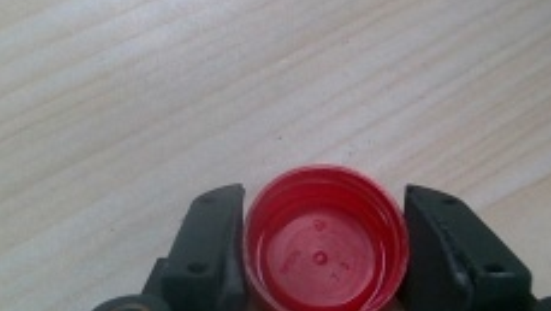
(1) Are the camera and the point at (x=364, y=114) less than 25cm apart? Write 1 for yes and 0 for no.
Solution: 1
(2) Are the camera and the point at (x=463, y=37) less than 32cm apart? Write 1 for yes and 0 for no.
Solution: 1
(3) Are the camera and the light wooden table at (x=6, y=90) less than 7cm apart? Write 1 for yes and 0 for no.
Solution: 0
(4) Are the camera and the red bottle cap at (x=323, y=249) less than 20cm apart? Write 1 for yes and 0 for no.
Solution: 1
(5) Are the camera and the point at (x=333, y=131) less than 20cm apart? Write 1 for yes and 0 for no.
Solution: 1
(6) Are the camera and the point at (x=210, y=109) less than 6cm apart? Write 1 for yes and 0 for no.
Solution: 0
